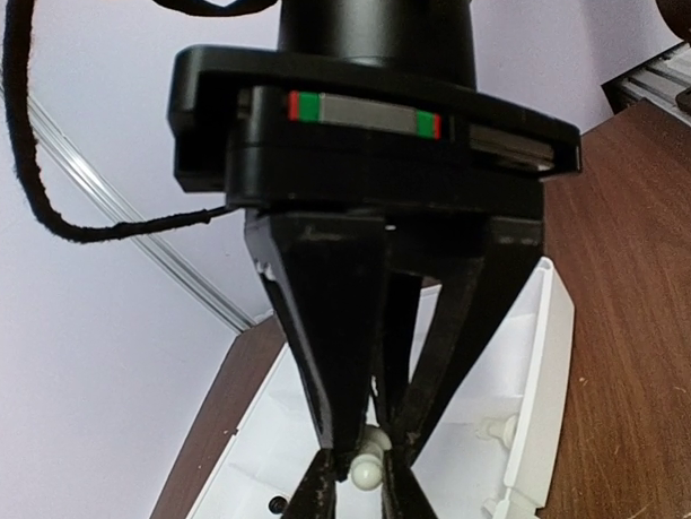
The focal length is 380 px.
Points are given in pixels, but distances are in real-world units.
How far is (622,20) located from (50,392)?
0.871m

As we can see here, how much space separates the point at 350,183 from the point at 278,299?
2.25 inches

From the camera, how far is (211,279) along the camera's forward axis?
0.683 metres

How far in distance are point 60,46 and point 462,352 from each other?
723 millimetres

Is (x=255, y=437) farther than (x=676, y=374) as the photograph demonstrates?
Yes

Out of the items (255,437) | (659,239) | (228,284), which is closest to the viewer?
(659,239)

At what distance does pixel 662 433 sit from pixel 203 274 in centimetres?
69.7

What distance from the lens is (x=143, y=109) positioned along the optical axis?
0.494m

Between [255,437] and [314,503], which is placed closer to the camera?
[314,503]

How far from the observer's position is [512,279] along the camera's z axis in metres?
0.082

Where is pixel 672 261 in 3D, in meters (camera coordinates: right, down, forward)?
(0.196, 0.000, 0.170)

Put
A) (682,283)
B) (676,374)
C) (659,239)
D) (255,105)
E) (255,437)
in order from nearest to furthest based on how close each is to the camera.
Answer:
1. (255,105)
2. (676,374)
3. (682,283)
4. (659,239)
5. (255,437)

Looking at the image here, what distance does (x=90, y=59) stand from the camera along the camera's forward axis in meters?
0.453

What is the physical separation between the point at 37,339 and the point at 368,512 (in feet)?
1.676

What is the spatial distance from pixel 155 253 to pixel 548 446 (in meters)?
0.668

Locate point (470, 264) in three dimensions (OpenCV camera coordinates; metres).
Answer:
(0.027, 0.001, 0.081)

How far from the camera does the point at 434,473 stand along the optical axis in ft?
0.640

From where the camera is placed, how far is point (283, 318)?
0.366ft

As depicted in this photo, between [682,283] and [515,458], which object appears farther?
[682,283]

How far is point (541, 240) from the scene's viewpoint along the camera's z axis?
8.0cm

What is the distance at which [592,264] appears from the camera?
22.2 cm

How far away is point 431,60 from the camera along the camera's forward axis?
75 millimetres

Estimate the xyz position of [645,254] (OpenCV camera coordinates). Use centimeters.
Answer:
(19.0, -0.4, 19.0)
